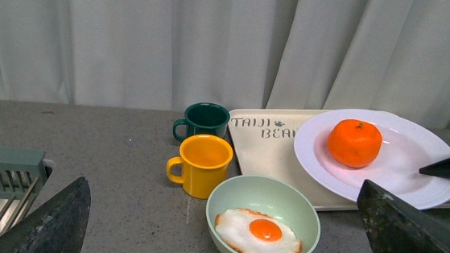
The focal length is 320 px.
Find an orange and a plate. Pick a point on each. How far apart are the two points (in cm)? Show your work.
Orange: at (354, 142), depth ≈ 50.7 cm
Plate: at (411, 147), depth ≈ 55.2 cm
Gap in the image plane ≈ 12.3 cm
Depth gap = 55.2 - 50.7 = 4.5 cm
Straight-line distance = √(gap in the image plane² + depth gap²) = √(12.3² + 4.5²) = 13.1 cm
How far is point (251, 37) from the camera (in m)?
0.59
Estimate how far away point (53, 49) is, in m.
0.63
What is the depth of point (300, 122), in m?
0.67
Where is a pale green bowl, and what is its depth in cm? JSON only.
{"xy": [265, 194], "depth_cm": 43.7}
